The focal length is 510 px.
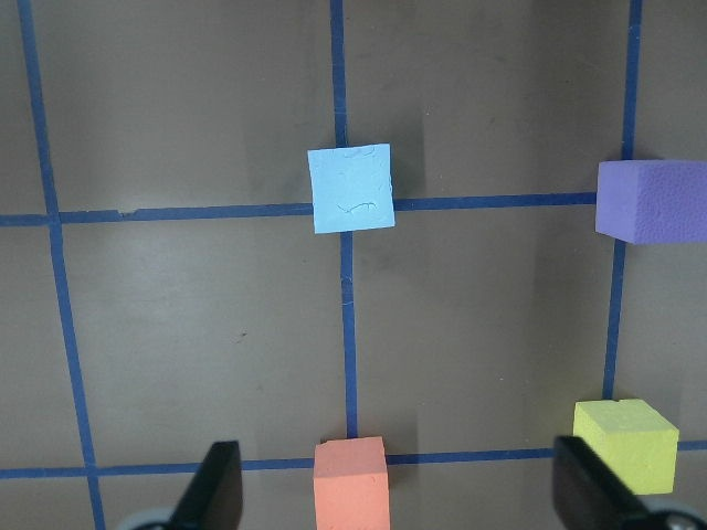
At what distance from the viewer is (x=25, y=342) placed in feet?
1.478

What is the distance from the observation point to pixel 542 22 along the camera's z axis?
1.325 ft

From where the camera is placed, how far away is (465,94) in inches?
16.32

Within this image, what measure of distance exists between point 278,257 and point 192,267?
0.243ft

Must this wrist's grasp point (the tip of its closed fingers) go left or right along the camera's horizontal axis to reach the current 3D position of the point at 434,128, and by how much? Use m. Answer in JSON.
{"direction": "right", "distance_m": 0.053}

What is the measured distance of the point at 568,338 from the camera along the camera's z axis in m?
0.460

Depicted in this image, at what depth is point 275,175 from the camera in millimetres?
425

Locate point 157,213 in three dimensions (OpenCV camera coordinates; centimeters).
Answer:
(-16.6, -4.3, 42.9)

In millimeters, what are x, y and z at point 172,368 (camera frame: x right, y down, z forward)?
(-163, 92, 458)

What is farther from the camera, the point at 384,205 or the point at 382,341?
the point at 382,341

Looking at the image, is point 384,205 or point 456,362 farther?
point 456,362

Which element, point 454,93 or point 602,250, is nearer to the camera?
point 454,93

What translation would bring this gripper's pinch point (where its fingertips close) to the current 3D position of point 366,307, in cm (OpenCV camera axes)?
(-0.3, -2.0, 29.0)

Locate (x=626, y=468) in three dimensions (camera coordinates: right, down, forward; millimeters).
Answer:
(222, 167, 419)

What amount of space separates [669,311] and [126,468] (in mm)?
517

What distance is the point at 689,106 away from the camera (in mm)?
420

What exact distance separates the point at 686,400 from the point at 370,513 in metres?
0.311

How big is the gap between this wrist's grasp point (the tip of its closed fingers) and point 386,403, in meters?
0.318

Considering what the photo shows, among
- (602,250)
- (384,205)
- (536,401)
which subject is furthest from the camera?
(536,401)

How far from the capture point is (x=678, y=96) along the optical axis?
0.418 metres

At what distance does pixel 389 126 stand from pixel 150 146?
0.195 metres

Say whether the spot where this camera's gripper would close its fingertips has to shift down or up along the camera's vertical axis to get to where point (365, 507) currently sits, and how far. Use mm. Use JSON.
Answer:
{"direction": "down", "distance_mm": 141}

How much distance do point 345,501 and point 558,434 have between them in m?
0.211

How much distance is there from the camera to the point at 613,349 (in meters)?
0.464

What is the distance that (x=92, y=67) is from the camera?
1.325 ft

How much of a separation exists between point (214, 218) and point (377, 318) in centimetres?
16.4

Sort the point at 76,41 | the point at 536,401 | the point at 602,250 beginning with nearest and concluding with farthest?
the point at 76,41, the point at 602,250, the point at 536,401
